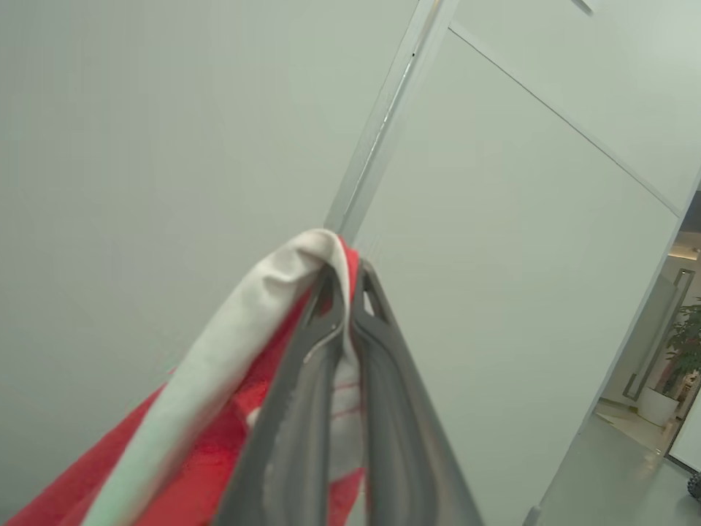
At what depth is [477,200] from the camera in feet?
2.231

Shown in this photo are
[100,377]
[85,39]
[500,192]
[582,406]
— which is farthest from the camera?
[582,406]

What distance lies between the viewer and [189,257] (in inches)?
20.35

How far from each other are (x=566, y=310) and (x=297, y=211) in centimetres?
67.6

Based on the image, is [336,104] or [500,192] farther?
[500,192]

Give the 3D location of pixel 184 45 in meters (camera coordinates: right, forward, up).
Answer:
(-0.215, 0.439, 0.283)

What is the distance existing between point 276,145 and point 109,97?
0.220 m

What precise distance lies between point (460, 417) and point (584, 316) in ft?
1.277

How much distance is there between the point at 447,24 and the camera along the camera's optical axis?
56.9cm

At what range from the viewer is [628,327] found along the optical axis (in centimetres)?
92.8

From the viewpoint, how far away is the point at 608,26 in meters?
0.684

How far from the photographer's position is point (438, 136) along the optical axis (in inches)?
24.33

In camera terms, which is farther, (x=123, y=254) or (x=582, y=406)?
(x=582, y=406)

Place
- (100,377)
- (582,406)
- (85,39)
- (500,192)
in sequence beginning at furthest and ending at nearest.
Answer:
1. (582,406)
2. (500,192)
3. (100,377)
4. (85,39)

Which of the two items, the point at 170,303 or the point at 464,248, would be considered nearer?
the point at 170,303

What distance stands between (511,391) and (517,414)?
7.2 centimetres

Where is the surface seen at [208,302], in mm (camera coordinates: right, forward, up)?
(-220, 546, -62)

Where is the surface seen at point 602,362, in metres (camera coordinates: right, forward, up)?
(0.657, 0.946, -0.260)

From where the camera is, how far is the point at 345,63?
532mm

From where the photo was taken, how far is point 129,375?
52.3 centimetres

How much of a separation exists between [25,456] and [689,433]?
406.8cm

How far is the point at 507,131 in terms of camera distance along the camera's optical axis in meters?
0.665

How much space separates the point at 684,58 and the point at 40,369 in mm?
1371
